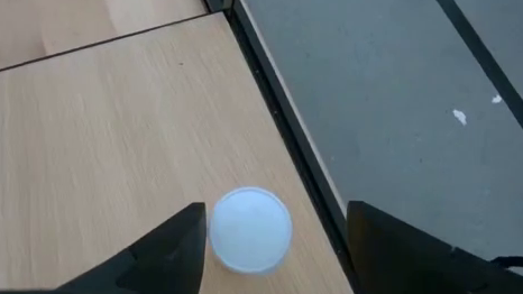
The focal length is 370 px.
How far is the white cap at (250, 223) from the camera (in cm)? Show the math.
True size ≈ 2.5 cm
Endpoints: (250, 187), (250, 273)
Apparent size = 273 − 187 = 86 px
Depth = focal length × true size / apparent size = 370 × 2.5 / 86 = 10.8 cm
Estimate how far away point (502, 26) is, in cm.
137.4
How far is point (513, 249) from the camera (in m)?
1.08
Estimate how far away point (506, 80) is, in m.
1.29
